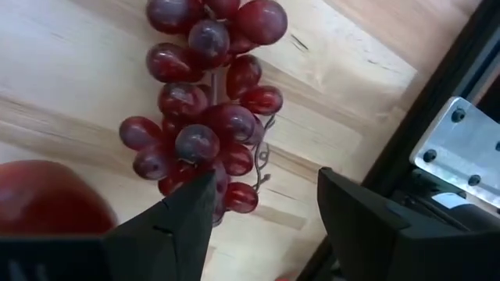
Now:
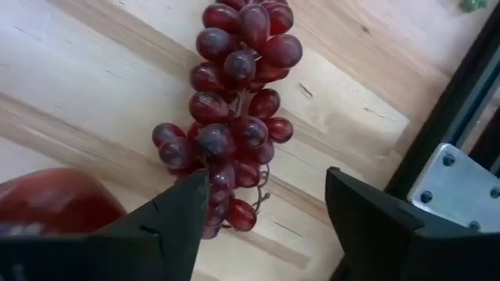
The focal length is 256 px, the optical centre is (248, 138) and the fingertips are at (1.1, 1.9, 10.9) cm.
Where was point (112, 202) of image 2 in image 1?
[89, 191]
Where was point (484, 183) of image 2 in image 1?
[493, 136]
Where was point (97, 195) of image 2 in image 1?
[72, 188]
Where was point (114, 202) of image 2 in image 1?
[91, 191]
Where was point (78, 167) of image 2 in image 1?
[41, 151]
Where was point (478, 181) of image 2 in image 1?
[487, 135]
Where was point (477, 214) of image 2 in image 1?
[482, 168]
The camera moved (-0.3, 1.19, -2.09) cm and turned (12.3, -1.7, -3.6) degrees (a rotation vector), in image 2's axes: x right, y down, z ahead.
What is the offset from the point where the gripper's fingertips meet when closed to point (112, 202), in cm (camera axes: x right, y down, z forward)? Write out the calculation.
In image 1: (89, 191)
Lens distortion: small
With the camera's turn undone = (89, 191) rotated by (-12.3, 1.7, 3.6) degrees = (84, 240)
Parallax in y = 240 - 202 = 38 px
Pixels from centre = 240 - 138 = 102 px
Depth = (focal length × move down - pixels from centre × move ahead) / parallax = (256 × 1.19 - 102 × (-2.09)) / 38 = (304.64 - (-213.18)) / 38 = 517.82 / 38 = 13.6 cm
Right of the camera = (x - centre x) × depth / focal length = (112 - 248) × 13.6 / 256 = -7.2 cm
Down from the camera = (y - centre y) × depth / focal length = (202 - 138) × 13.6 / 256 = 3.4 cm
From the fingertips = (right, down, depth) - fingertips = (-7.2, 3.4, 13.6) - (1.1, 1.9, 10.9) = (-8.3, 1.5, 2.7) cm
Would the fingertips close on that exact spot? no
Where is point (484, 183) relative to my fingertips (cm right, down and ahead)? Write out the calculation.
In image 1: (493, 136)
Lens distortion: small
With the camera's turn undone = (493, 136) rotated by (-12.3, 1.7, 3.6) degrees = (513, 209)
Parallax in x = 513 - 484 = 29 px
Pixels from centre = 513 - 248 = 265 px
Depth = (focal length × move right - pixels from centre × move ahead) / parallax = (256 × (-0.3) - 265 × (-2.09)) / 29 = (-76.8 - (-553.85)) / 29 = 477.05 / 29 = 16.4 cm
Right of the camera ≈ 15.4 cm
Down from the camera ≈ 2.9 cm
From the fingertips = (right, down, depth) - fingertips = (15.4, 2.9, 16.4) - (1.1, 1.9, 10.9) = (14.3, 1.0, 5.5) cm
Would the fingertips close on that exact spot? no
